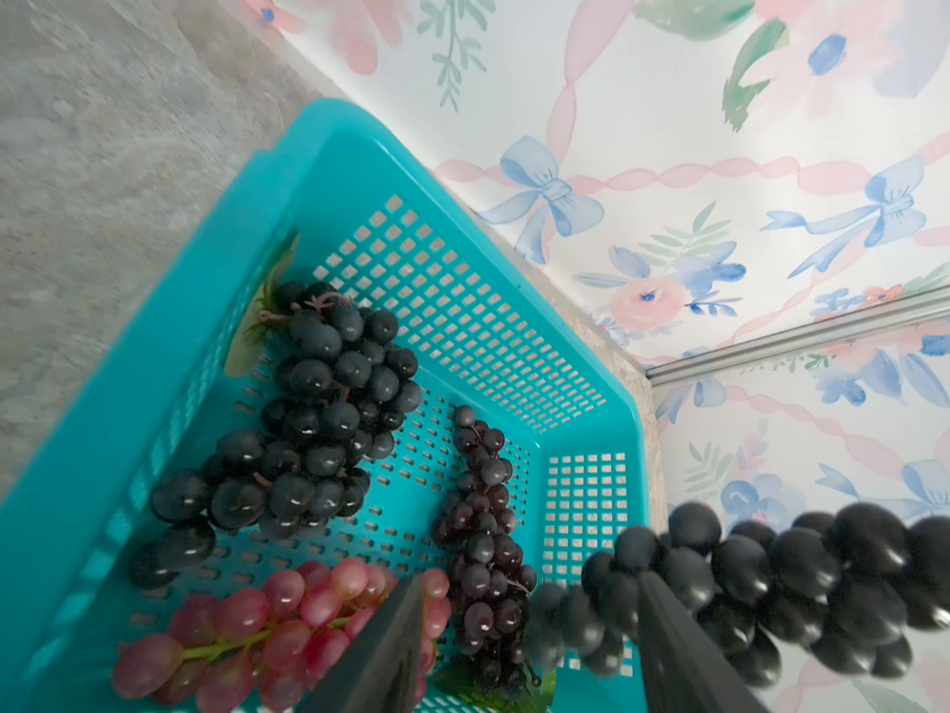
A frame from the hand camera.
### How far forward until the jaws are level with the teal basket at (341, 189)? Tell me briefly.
6.2 inches more.

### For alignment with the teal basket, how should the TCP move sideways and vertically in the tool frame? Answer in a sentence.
Move the gripper 3.8 inches to the left and 2.8 inches up.

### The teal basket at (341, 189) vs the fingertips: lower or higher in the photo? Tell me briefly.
The teal basket at (341, 189) is higher in the photo.

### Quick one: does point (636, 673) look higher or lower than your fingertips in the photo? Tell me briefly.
Point (636, 673) is lower in the photo.

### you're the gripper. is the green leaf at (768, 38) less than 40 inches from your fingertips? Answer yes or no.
yes

